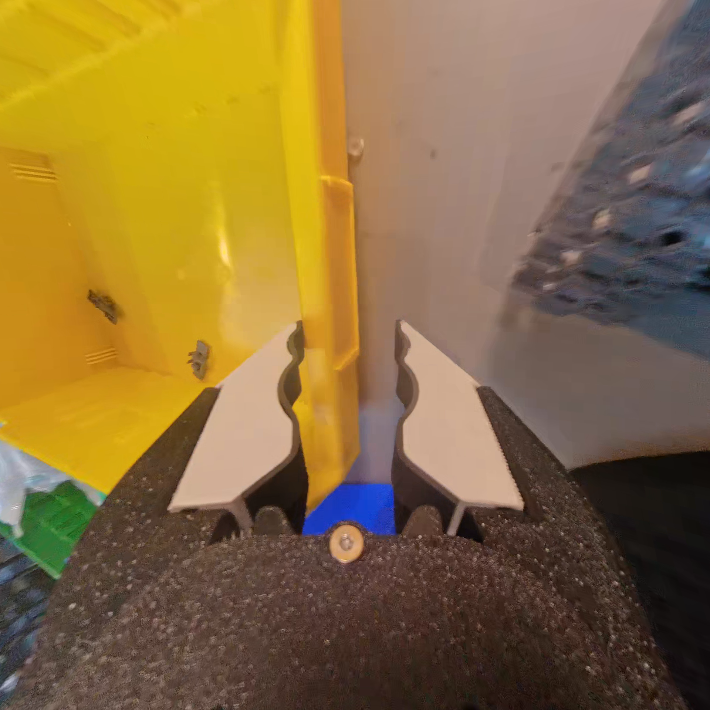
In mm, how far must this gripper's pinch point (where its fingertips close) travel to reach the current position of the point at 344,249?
39

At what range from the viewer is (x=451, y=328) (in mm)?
158

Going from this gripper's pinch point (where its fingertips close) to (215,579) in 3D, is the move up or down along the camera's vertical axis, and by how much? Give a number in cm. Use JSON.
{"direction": "down", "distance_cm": 5.0}

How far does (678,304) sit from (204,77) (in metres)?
0.233

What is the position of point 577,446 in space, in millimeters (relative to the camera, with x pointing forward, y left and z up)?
(151, -113, -47)

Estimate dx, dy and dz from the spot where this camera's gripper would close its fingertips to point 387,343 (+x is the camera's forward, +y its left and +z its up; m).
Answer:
(0.024, -0.019, -0.008)

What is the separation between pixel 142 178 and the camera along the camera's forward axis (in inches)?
8.18

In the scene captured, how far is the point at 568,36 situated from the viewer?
10.7 centimetres

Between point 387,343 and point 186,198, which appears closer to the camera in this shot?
point 387,343

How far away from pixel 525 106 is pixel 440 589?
161 mm

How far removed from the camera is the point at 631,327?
0.414ft

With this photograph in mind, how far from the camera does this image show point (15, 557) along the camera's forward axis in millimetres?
2119

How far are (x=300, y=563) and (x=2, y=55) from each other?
0.235m

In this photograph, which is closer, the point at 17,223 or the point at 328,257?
the point at 328,257

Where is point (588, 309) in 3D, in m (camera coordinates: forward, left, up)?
(0.102, -0.080, 0.016)

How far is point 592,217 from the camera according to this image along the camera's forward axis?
7.9cm

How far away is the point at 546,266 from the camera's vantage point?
0.315 ft

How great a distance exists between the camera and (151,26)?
115mm

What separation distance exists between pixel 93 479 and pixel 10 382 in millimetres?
144

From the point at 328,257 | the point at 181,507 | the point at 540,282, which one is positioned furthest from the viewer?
the point at 328,257

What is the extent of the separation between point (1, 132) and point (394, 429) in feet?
1.079

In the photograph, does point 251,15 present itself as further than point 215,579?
Yes

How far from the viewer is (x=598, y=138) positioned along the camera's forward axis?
0.367 ft

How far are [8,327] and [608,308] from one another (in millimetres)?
370

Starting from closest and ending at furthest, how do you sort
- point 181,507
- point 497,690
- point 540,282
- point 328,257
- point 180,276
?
point 497,690 → point 181,507 → point 540,282 → point 328,257 → point 180,276

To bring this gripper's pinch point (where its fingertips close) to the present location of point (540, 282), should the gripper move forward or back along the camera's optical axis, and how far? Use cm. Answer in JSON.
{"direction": "back", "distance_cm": 5.1}

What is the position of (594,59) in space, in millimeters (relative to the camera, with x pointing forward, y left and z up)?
(106, -85, 105)
